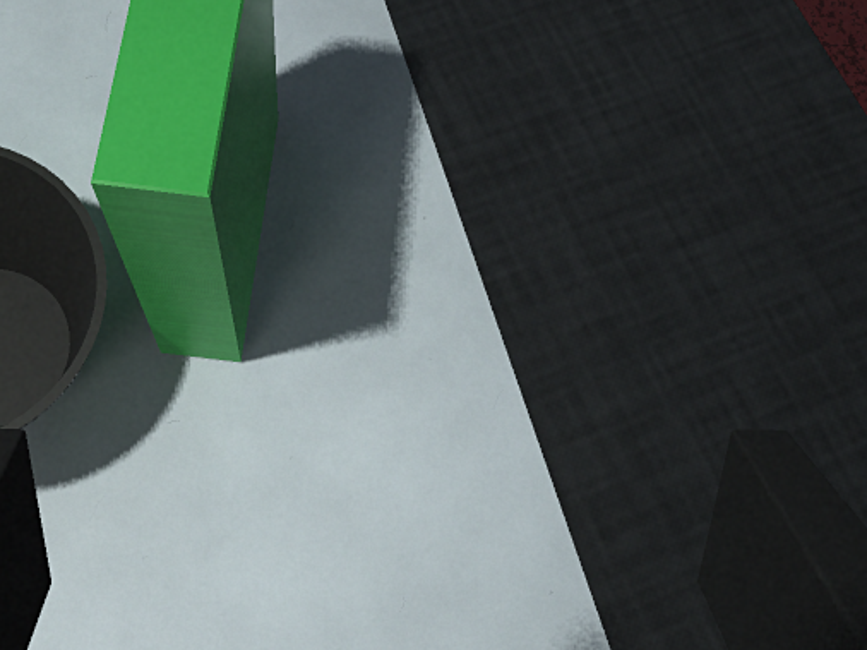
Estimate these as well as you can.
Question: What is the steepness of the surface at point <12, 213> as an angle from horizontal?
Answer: Around 69 deg

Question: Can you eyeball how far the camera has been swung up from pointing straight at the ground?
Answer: Around 22 deg

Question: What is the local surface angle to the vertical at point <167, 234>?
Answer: Around 0 deg

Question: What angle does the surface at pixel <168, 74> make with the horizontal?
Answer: Around 0 deg

